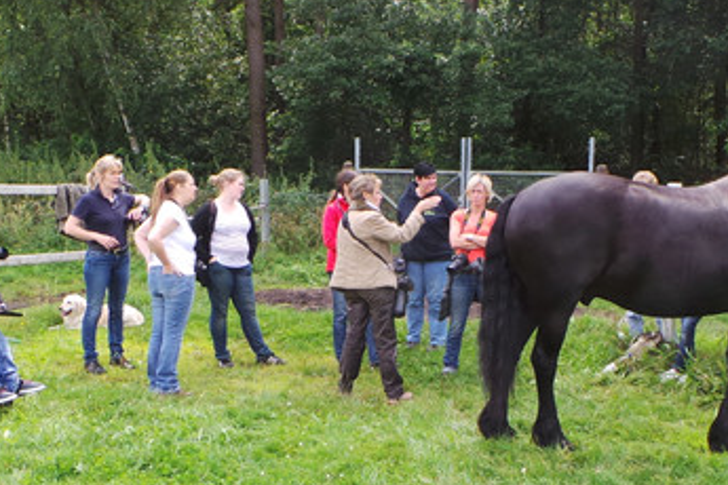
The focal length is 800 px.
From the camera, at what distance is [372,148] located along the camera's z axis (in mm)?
20560

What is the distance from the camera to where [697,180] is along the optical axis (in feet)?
78.2

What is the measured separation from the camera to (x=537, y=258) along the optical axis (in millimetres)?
4628

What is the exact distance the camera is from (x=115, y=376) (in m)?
6.39

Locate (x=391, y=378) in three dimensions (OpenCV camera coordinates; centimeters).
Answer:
(20, 99, 573)

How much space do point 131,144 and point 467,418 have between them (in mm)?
15493

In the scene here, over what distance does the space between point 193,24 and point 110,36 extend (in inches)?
120

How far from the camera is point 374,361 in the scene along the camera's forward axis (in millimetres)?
6712

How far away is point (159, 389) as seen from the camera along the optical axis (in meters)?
5.85

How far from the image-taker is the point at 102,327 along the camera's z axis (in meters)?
8.14

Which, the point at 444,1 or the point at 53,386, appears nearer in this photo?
the point at 53,386

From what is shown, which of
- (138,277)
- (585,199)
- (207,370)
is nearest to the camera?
(585,199)

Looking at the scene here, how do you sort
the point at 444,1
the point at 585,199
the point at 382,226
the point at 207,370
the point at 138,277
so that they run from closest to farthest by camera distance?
the point at 585,199 → the point at 382,226 → the point at 207,370 → the point at 138,277 → the point at 444,1

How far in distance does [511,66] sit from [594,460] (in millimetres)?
18026

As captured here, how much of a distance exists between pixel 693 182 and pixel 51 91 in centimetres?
1793

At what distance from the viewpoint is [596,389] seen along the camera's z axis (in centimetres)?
630

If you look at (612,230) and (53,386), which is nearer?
(612,230)

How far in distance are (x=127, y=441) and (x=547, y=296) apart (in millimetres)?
2645

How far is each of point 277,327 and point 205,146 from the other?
13082 mm

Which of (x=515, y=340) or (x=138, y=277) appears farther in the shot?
(x=138, y=277)

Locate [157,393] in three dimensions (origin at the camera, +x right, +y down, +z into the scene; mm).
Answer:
(-1518, 1111, 5808)

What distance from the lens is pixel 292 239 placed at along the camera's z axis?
13.0 m

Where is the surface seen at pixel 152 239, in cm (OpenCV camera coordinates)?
(-148, -2, 563)
